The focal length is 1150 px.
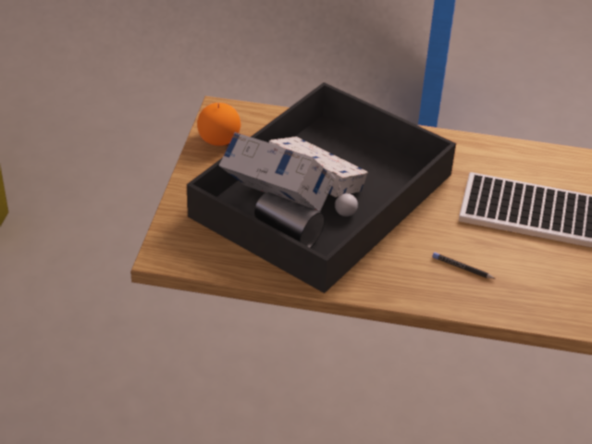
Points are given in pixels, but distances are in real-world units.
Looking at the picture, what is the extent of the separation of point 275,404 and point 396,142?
2.758ft

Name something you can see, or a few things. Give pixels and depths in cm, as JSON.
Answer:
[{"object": "ball", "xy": [346, 204], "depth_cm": 200.5}, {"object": "cup", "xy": [290, 218], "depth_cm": 192.9}]

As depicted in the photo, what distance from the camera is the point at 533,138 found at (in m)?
3.540

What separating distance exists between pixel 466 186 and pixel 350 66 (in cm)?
177.4

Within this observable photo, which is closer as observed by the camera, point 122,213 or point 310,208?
point 310,208

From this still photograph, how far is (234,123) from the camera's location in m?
2.136

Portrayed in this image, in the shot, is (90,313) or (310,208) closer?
(310,208)

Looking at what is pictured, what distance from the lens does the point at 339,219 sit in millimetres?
2025

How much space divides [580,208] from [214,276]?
0.669 metres

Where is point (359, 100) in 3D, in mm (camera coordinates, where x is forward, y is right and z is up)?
(2173, 120, 231)

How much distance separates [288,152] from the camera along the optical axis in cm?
190.9

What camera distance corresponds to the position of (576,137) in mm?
3551

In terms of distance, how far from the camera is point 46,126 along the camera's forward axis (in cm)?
350.1

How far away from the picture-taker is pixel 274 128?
6.955 feet

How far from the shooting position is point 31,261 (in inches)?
120.43

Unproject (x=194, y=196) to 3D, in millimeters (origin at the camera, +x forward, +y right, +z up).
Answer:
(1974, -174, 44)

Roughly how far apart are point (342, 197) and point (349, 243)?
150 millimetres

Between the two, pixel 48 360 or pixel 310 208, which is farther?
pixel 48 360
